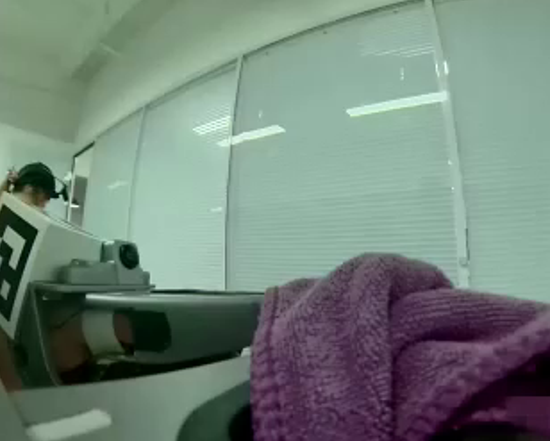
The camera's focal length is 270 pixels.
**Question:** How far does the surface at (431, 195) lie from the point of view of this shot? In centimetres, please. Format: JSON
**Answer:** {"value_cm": 87.7}

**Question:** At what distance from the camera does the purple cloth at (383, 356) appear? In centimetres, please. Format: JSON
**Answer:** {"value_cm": 6.2}

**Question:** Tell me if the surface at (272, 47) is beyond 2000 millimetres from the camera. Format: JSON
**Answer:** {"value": false}

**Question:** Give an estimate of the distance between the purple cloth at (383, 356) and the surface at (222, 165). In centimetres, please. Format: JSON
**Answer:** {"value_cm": 160.1}

